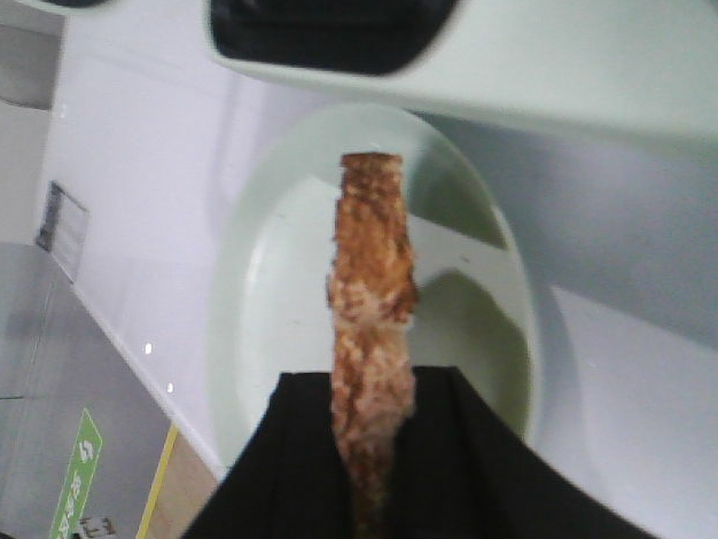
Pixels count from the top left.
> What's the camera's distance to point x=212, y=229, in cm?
Point x=212, y=229 appears at a camera distance of 33.8cm.
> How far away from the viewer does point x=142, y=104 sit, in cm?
The camera is separated from point x=142, y=104 by 43.7cm.
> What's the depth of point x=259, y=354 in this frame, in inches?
Relative to the camera, point x=259, y=354 sits at a depth of 10.9in.
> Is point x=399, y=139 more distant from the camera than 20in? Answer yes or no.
no
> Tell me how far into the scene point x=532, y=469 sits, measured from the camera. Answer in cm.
The distance between the lens and point x=532, y=469 is 8.5cm.
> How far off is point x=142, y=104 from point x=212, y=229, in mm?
From point x=212, y=229 to point x=142, y=104 it is 164mm.
